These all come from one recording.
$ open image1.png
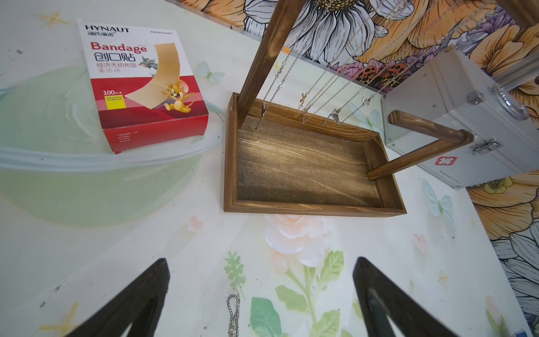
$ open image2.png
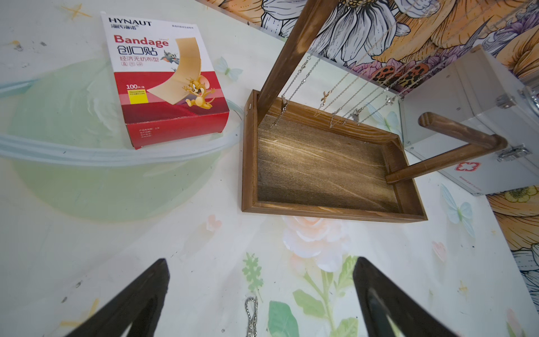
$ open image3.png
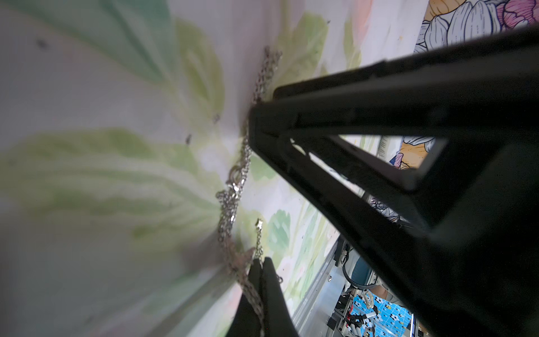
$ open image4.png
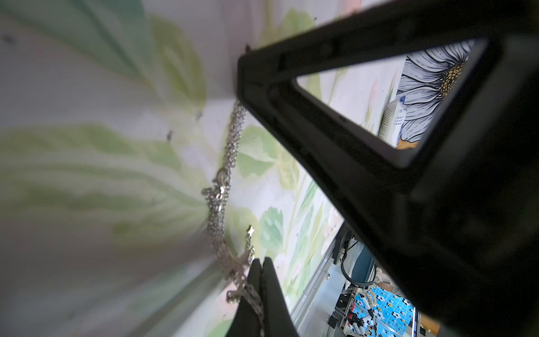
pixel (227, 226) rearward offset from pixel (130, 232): 3.3 centimeters.
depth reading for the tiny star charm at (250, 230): 10.2 centimeters.
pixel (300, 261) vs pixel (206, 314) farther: Pixel (300, 261).
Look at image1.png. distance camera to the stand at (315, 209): 24.5 centimeters.
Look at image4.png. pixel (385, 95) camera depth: 34.0 centimeters.
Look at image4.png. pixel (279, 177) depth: 11.3 centimeters.
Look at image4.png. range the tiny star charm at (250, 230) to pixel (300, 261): 12.1 centimeters.
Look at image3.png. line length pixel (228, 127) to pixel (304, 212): 10.7 centimeters.
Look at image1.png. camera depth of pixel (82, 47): 24.1 centimeters.
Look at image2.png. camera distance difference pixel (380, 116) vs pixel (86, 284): 28.4 centimeters.
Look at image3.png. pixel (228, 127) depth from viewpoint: 6.5 centimeters.
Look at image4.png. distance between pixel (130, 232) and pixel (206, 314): 6.4 centimeters.
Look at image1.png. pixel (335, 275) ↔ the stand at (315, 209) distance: 9.7 centimeters.
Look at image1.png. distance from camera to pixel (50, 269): 15.8 centimeters.
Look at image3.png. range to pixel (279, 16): 7.0 centimeters.
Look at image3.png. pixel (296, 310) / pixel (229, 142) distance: 24.2 centimeters.
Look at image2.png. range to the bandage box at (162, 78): 20.2 centimeters.
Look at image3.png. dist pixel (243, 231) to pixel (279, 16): 8.5 centimeters.
